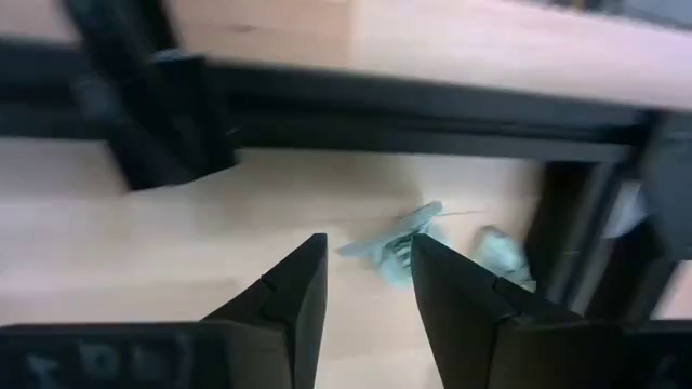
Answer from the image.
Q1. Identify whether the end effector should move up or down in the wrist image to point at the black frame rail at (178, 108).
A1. Up

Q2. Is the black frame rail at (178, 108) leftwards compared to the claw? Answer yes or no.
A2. Yes

